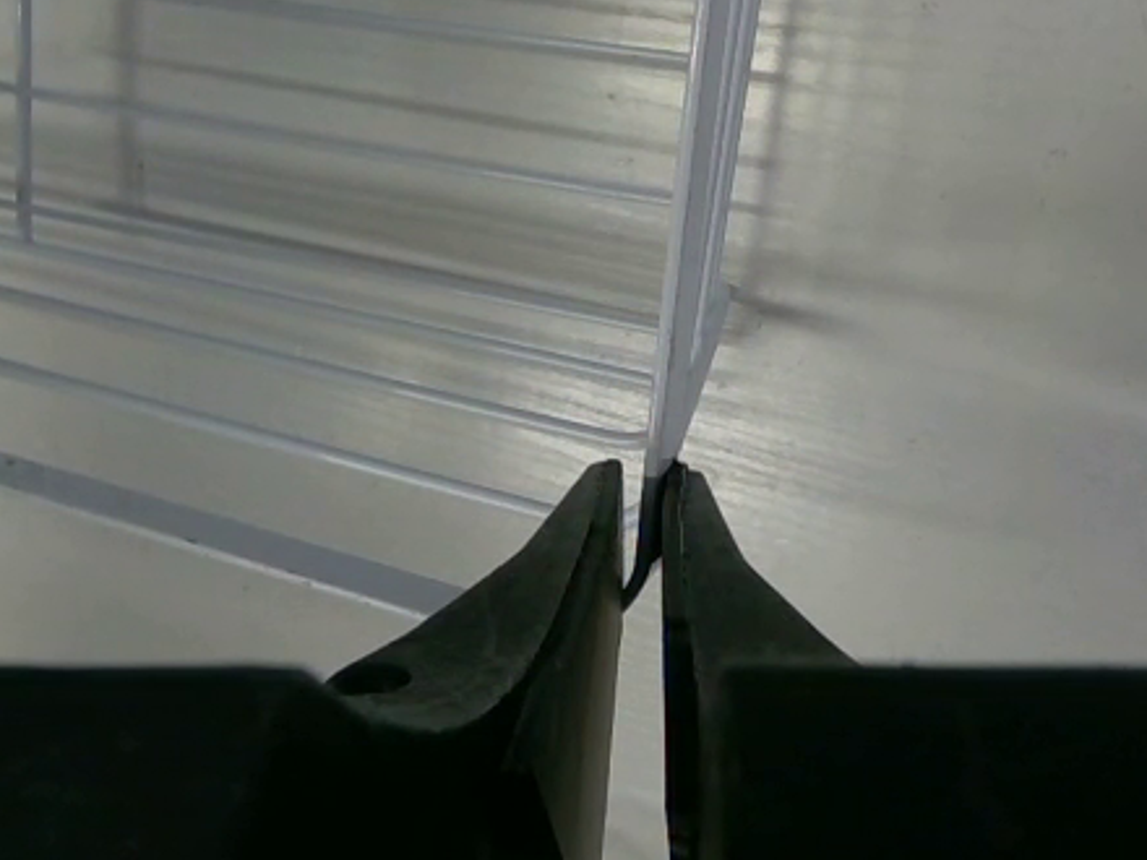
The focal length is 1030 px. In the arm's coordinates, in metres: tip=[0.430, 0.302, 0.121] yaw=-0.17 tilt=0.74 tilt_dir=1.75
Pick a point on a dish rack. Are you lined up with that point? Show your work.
Dish rack: at (142, 267)
Spot straight below the gripper: (795, 361)
Gap right in the picture ≈ -0.192 m
Gap up in the picture ≈ 0.019 m
Picture right, in the arm's axes = (cos(yaw), sin(yaw)) = (cos(-0.17), sin(-0.17)) = (0.986, -0.169)
Picture up, in the arm's axes = (-sin(yaw), cos(yaw)) = (0.169, 0.986)
Move = gap right × picture right + gap up × picture up = -0.192 × (0.986, -0.169) + 0.019 × (0.169, 0.986) = (-0.186, 0.051) m
Target = tip + move = (0.430, 0.302) + (-0.186, 0.051) = (0.244, 0.353) m
Length of the move = √((-0.186)² + 0.051²) = 0.193 m
Lined up (within 0.02 m)? 0.193 ≥ 0.02, so no
